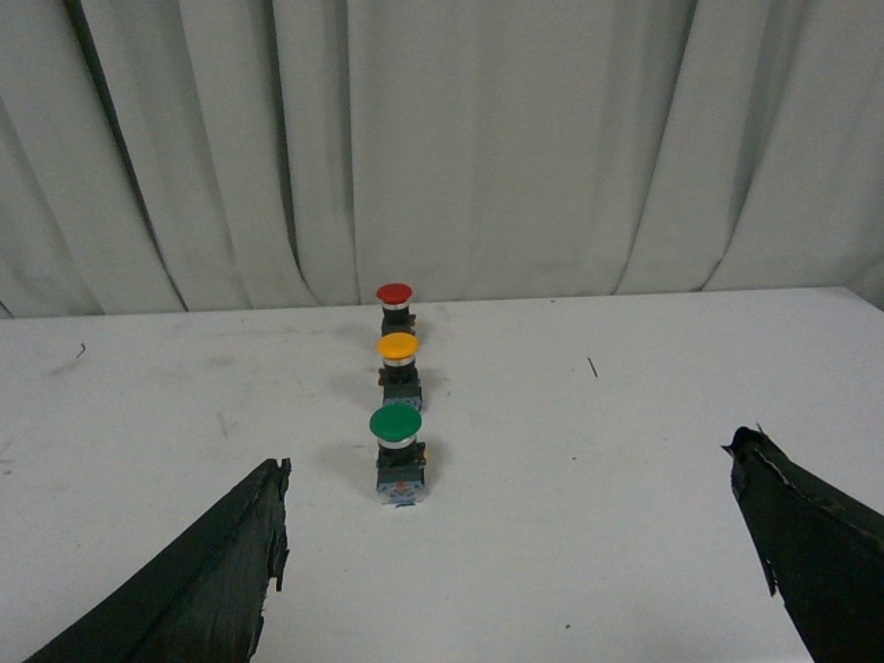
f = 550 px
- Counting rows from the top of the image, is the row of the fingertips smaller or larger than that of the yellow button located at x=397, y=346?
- larger
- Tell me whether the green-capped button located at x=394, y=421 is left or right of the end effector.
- left
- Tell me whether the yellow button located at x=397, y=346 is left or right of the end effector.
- left
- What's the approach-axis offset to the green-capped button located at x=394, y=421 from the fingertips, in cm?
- 24.8 centimeters
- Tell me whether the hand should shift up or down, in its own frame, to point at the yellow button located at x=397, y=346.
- down
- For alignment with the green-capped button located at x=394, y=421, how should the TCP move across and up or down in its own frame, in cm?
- left by 4.5 centimeters, then down by 18.9 centimeters
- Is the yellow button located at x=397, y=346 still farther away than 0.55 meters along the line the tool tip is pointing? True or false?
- false
